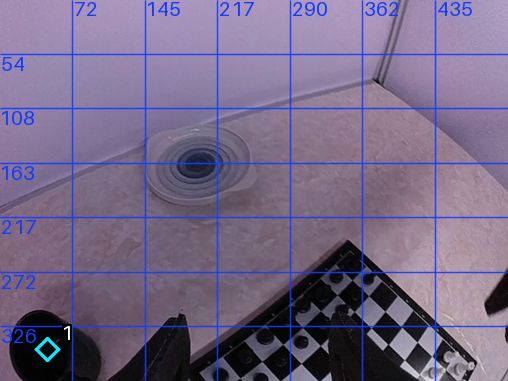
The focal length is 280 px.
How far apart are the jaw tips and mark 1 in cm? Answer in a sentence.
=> The fingertips are 33.0 cm from mark 1.
